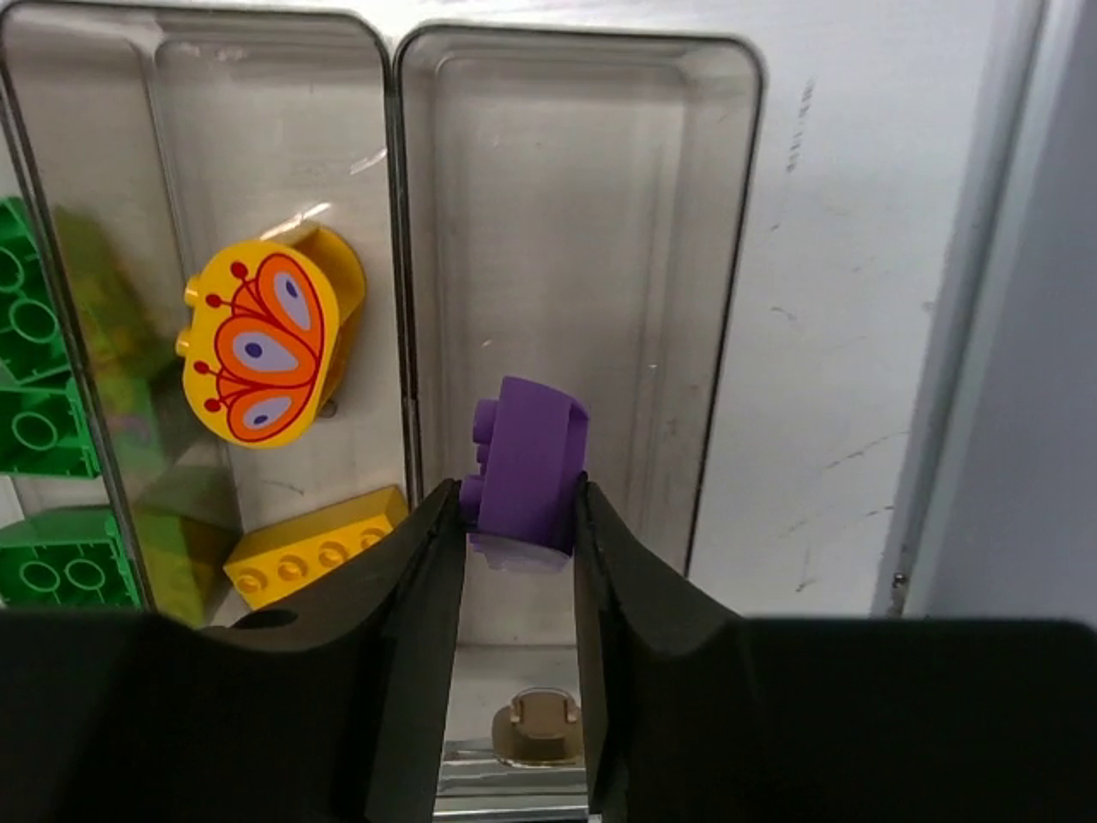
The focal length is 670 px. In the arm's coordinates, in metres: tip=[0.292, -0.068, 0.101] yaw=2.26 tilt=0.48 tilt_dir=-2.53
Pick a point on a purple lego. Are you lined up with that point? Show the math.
Purple lego: at (527, 432)
Where the gripper would land: (520, 496)
Gap right in the image ≈ 0.002 m
Gap up in the image ≈ 0.018 m
Image right, in the arm's axes = (cos(yaw), sin(yaw)) = (cos(2.26), sin(2.26)) = (-0.636, 0.772)
Image up, in the arm's axes = (-sin(yaw), cos(yaw)) = (-0.772, -0.636)
Move = gap right · image right + gap up · image up = 0.002 · (-0.636, 0.772) + 0.018 · (-0.772, -0.636) = (-0.015, -0.010) m
Target = tip + move = (0.292, -0.068) + (-0.015, -0.010) = (0.277, -0.078) m
Distance to move = √((-0.015)² + (-0.010)²) = 0.018 m
Lined up (within 0.02 m)? 0.018 < 0.02, so yes
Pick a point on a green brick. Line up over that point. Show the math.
Green brick: at (62, 558)
Where the gripper would land: (520, 496)
Gap right in the image ≈ -0.158 m
Gap up in the image ≈ -0.060 m
Image right, in the arm's axes = (cos(yaw), sin(yaw)) = (cos(2.26), sin(2.26)) = (-0.636, 0.772)
Image up, in the arm's axes = (-sin(yaw), cos(yaw)) = (-0.772, -0.636)
Move = gap right · image right + gap up · image up = -0.158 · (-0.636, 0.772) + (-0.060) · (-0.772, -0.636) = (0.147, -0.084) m
Target = tip + move = (0.292, -0.068) + (0.147, -0.084) = (0.439, -0.152) m
Distance to move = √(0.147² + (-0.084)²) = 0.169 m
Lined up to begin with (within 0.02 m)? 0.169 ≥ 0.02, so no
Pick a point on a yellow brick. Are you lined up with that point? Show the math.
Yellow brick: at (280, 558)
Where the gripper would land: (520, 496)
Gap right in the image ≈ -0.085 m
Gap up in the image ≈ -0.062 m
Image right, in the arm's axes = (cos(yaw), sin(yaw)) = (cos(2.26), sin(2.26)) = (-0.636, 0.772)
Image up, in the arm's axes = (-sin(yaw), cos(yaw)) = (-0.772, -0.636)
Move = gap right · image right + gap up · image up = -0.085 · (-0.636, 0.772) + (-0.062) · (-0.772, -0.636) = (0.102, -0.026) m
Target = tip + move = (0.292, -0.068) + (0.102, -0.026) = (0.394, -0.094) m
Distance to move = √(0.102² + (-0.026)²) = 0.105 m
Lined up (within 0.02 m)? 0.105 ≥ 0.02, so no
